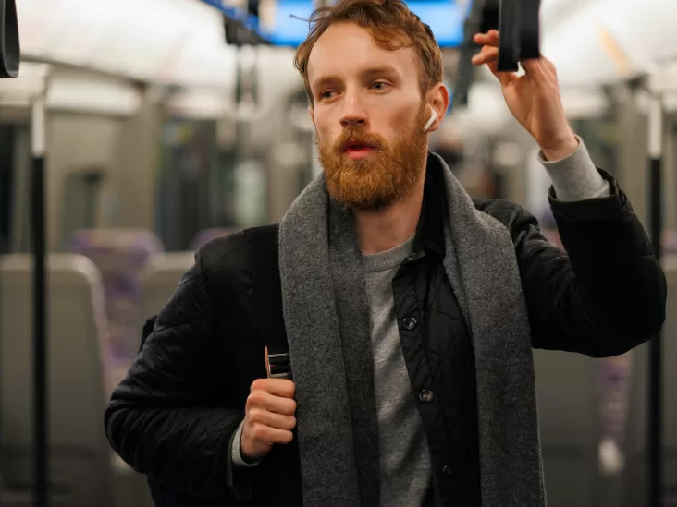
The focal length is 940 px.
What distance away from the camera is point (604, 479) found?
414 cm

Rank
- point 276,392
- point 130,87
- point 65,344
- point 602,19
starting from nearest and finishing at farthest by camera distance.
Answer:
1. point 276,392
2. point 65,344
3. point 602,19
4. point 130,87

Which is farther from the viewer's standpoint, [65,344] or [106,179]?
[106,179]

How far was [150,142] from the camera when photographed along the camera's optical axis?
781 centimetres

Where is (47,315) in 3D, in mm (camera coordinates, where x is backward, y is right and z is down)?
(-4106, -1261, 268)

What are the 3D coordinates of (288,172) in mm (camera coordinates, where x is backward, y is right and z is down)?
(-8702, -467, -756)

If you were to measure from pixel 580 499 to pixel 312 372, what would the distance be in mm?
2990

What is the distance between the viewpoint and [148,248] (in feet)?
23.8

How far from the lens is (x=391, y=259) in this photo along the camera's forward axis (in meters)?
1.64

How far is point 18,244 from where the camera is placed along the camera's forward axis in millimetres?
5278

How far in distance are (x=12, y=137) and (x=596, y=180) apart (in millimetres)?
4393

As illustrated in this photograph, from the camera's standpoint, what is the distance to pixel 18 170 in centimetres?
520

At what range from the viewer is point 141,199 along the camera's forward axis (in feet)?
25.6

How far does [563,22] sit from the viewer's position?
565 centimetres

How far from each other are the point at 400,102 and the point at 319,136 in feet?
0.50

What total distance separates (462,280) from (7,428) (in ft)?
10.4

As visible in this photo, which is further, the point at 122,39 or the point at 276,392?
the point at 122,39

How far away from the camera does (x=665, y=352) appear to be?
3987 mm

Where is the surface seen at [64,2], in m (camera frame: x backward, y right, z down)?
(-4.62, -1.35, -1.24)

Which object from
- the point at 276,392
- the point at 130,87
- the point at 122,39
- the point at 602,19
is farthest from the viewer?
the point at 130,87

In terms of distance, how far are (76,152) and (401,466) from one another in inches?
228

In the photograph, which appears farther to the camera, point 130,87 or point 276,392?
point 130,87

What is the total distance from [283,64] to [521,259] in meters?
7.00
